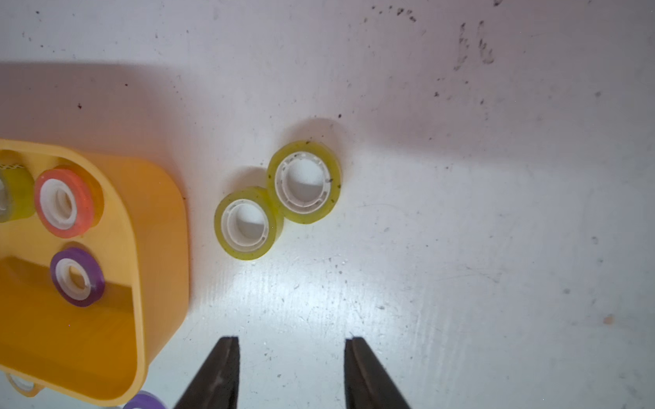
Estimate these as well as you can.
[request] Camera-to-pixel (473, 304) range?
[reply] 7.2 inches
[request] Camera-to-pixel (432, 358) range?
[reply] 7.6 inches
[request] Camera-to-pixel (178, 44) range?
[reply] 6.8 inches
[request] Camera-to-pixel (65, 25) range?
[reply] 7.1 inches
[request] Camera-to-pixel (385, 263) range?
[reply] 7.3 inches
